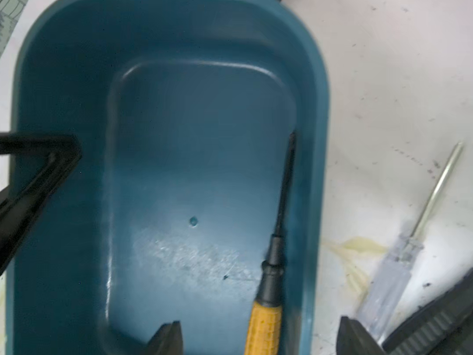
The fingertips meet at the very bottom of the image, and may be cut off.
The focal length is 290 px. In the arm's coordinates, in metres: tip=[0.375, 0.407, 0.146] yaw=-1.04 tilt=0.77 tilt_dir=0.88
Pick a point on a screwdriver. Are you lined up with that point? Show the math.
Screwdriver: at (263, 345)
Going straight down, the gripper lands at: (311, 292)
Offset right in the image ≈ -0.023 m
Offset up in the image ≈ -0.024 m
Image right, in the arm's axes = (cos(yaw), sin(yaw)) = (cos(-1.04), sin(-1.04)) = (0.506, -0.862)
Image up, in the arm's axes = (-sin(yaw), cos(yaw)) = (0.862, 0.506)
Move = offset right × image right + offset up × image up = -0.023 × (0.506, -0.862) + (-0.024) × (0.862, 0.506) = (-0.032, 0.008) m
Goal = tip + move = (0.375, 0.407) + (-0.032, 0.008) = (0.343, 0.415) m
Distance to move = √((-0.032)² + 0.008²) = 0.033 m
Lined up (within 0.02 m)? 0.033 ≥ 0.02, so no
